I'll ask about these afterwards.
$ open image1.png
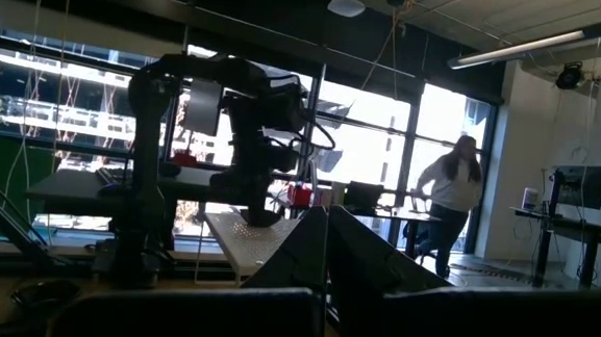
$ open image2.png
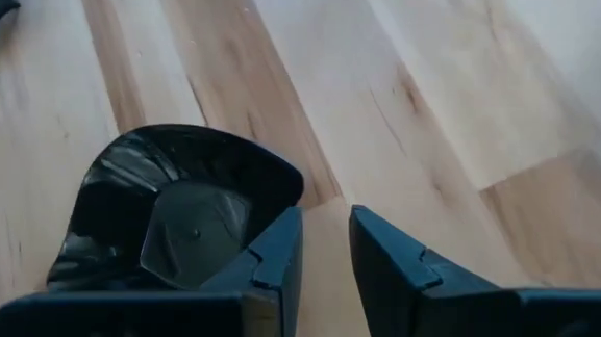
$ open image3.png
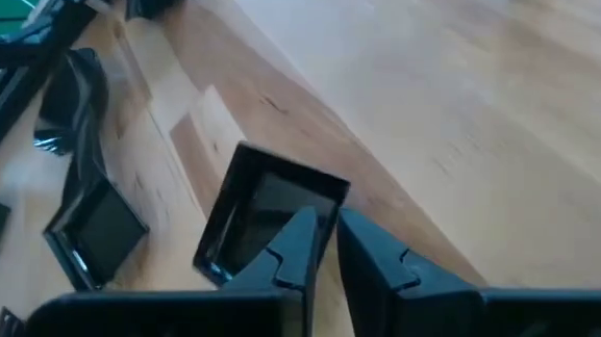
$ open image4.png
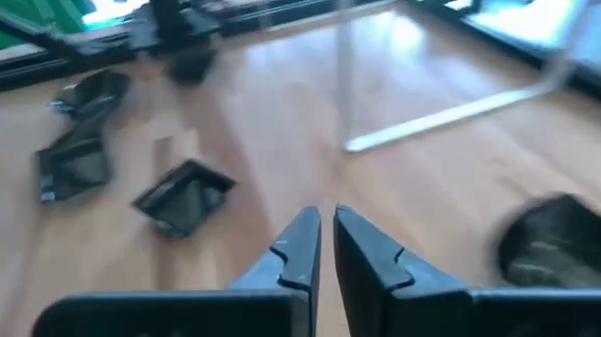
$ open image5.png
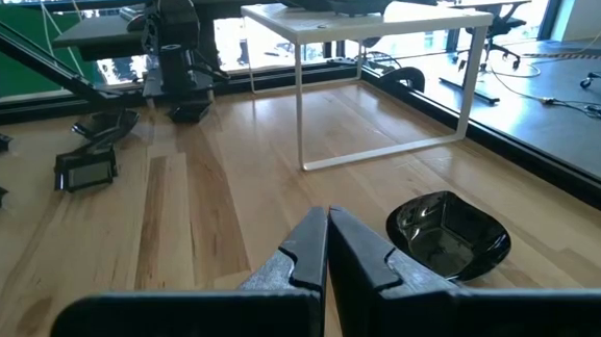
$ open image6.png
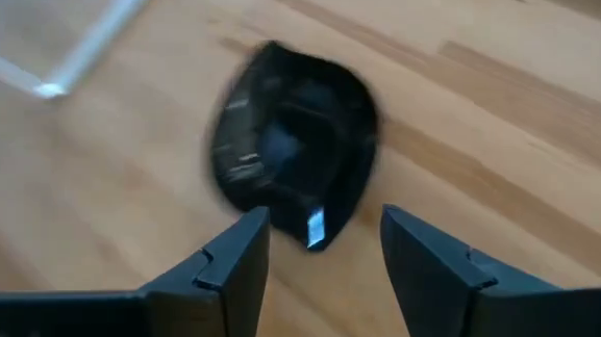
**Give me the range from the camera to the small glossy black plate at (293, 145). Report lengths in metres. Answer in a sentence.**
From the lens, the small glossy black plate at (293, 145) is about 0.17 m away.

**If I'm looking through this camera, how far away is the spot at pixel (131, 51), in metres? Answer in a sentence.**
The spot at pixel (131, 51) lies at roughly 0.23 m from the camera.

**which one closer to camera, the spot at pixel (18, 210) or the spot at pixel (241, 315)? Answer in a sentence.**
Weighing the spot at pixel (18, 210) against the spot at pixel (241, 315) for camera distance, the nearer is the spot at pixel (241, 315).

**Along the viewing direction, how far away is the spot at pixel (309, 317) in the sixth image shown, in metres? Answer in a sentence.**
The depth of the spot at pixel (309, 317) in the sixth image shown is 0.17 m.

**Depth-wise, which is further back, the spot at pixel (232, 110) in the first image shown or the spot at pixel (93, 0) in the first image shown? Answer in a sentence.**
When the spot at pixel (232, 110) in the first image shown and the spot at pixel (93, 0) in the first image shown are compared by camera distance, the farther is the spot at pixel (93, 0) in the first image shown.

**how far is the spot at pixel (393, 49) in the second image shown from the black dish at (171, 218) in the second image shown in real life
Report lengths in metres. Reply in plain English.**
Straight-line distance, the black dish at (171, 218) in the second image shown to the spot at pixel (393, 49) in the second image shown: 0.11 m.

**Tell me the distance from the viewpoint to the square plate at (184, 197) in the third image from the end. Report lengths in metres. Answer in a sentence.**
Relative to the camera, the square plate at (184, 197) in the third image from the end sits at a depth of 0.27 m.

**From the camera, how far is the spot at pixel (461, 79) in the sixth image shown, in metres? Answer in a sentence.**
The spot at pixel (461, 79) in the sixth image shown appears at a camera distance of 0.18 m.

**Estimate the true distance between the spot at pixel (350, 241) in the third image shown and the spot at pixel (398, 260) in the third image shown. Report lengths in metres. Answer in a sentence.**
Between the spot at pixel (350, 241) in the third image shown and the spot at pixel (398, 260) in the third image shown, the distance is 0.02 m.

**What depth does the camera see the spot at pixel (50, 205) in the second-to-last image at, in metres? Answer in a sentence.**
The distance between the lens and the spot at pixel (50, 205) in the second-to-last image is 0.35 m.

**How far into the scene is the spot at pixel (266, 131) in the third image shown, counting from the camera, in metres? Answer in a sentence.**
The range from the camera to the spot at pixel (266, 131) in the third image shown is 0.17 m.

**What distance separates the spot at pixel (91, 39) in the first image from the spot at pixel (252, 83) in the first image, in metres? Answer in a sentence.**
The spot at pixel (252, 83) in the first image lies at a distance from the spot at pixel (91, 39) in the first image of about 3.23 m.

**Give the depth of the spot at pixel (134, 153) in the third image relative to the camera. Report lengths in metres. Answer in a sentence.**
The range from the camera to the spot at pixel (134, 153) in the third image is 0.23 m.

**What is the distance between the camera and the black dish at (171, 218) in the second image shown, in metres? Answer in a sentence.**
The black dish at (171, 218) in the second image shown has a depth from the camera of 0.13 m.

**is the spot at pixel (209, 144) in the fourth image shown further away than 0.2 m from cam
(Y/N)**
Y

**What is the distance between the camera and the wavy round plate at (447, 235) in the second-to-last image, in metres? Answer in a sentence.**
Measured from the camera, the wavy round plate at (447, 235) in the second-to-last image is 0.28 m away.

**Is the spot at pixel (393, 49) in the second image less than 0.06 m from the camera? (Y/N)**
N

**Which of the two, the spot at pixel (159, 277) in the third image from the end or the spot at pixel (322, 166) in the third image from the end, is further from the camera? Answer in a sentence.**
Looking at the spot at pixel (159, 277) in the third image from the end and the spot at pixel (322, 166) in the third image from the end, the one further back is the spot at pixel (322, 166) in the third image from the end.

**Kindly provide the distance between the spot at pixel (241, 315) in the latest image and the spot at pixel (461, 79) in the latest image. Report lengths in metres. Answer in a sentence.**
The distance of the spot at pixel (241, 315) in the latest image from the spot at pixel (461, 79) in the latest image is about 0.17 m.

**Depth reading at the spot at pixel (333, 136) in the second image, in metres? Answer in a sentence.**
The spot at pixel (333, 136) in the second image sits 0.14 m from the camera.

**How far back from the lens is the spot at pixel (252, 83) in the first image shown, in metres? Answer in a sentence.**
The spot at pixel (252, 83) in the first image shown sits 0.54 m from the camera.

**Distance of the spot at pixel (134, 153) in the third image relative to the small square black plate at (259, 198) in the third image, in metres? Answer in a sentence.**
The spot at pixel (134, 153) in the third image lies at a distance from the small square black plate at (259, 198) in the third image of about 0.13 m.

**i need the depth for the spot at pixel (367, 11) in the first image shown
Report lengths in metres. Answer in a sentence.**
In camera coordinates, the spot at pixel (367, 11) in the first image shown has a depth of 3.69 m.

